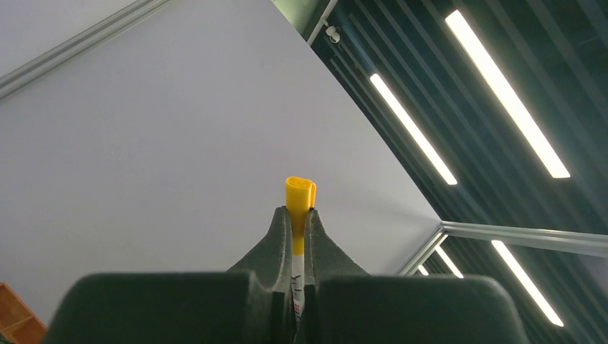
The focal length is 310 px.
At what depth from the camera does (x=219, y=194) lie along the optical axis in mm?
828

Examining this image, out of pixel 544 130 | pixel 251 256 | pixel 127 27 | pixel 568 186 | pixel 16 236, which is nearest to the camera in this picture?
pixel 251 256

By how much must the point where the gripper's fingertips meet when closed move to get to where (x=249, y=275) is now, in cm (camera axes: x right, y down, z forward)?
(-0.4, -0.7, -11.4)

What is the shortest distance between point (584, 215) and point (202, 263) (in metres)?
2.654

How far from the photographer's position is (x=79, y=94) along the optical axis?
0.757 m

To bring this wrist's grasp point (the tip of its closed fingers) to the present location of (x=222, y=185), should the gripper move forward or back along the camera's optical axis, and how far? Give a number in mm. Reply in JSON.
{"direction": "forward", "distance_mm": 683}

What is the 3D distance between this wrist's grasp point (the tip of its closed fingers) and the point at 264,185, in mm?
723

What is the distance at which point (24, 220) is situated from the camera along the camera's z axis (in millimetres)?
700

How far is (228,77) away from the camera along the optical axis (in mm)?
865

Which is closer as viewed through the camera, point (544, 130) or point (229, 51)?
point (229, 51)

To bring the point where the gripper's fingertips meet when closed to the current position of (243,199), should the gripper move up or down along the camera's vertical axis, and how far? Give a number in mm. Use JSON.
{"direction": "down", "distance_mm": 48}

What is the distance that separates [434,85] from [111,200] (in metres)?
2.523

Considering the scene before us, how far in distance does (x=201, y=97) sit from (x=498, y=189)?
8.584ft

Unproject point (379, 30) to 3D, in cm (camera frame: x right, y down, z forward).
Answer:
(62.6, -122.4, 258.8)

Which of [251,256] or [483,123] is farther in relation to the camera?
[483,123]

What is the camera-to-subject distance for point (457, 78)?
2.278m

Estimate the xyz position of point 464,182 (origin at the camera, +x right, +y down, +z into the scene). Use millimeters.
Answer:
(1468, 65, 2836)

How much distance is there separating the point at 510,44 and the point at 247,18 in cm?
173.5

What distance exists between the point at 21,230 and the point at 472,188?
3.078 m

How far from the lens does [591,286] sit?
2.572m

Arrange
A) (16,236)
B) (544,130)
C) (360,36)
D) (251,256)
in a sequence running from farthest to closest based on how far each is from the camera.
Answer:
(360,36) > (544,130) > (16,236) > (251,256)

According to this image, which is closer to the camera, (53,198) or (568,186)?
(53,198)

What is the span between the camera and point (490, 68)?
1.861 metres

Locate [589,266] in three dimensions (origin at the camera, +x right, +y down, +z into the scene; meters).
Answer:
(2.337, 0.754, 2.510)

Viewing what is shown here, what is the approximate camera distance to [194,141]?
0.824m

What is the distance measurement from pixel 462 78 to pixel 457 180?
0.975 m

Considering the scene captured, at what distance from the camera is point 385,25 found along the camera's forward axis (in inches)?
102.59
